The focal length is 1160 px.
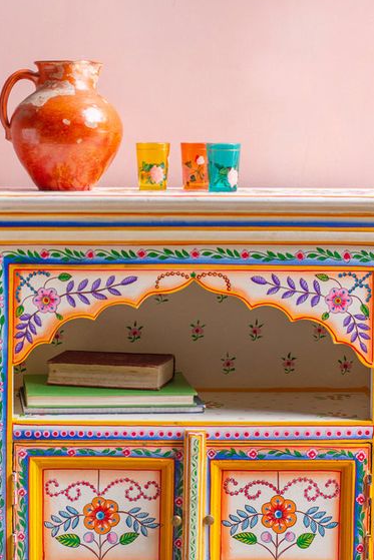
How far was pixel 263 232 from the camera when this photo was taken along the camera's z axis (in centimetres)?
230

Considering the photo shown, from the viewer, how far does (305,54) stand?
2.69 meters

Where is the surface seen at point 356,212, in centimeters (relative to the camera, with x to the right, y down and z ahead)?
(33, -13, 230)

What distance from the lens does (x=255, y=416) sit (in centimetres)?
241

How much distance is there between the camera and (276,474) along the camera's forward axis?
2375 mm

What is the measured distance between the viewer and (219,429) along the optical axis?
2.35m

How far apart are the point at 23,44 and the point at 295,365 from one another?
969 millimetres

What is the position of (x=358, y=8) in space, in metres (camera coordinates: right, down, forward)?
(0.40, -0.63, 2.69)

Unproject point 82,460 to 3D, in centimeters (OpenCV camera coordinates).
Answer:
(-21, 37, 234)

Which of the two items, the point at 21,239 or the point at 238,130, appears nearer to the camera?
the point at 21,239

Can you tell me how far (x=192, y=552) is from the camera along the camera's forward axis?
234 centimetres

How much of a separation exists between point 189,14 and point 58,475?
1089 mm

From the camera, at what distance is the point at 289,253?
233 cm

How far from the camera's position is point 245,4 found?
2676 mm

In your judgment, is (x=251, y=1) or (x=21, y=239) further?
(x=251, y=1)

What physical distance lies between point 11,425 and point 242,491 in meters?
0.49

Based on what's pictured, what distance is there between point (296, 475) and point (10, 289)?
2.28ft

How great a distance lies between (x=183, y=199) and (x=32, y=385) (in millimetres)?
551

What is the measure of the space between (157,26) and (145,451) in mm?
982

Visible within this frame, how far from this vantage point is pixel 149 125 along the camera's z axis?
267 centimetres
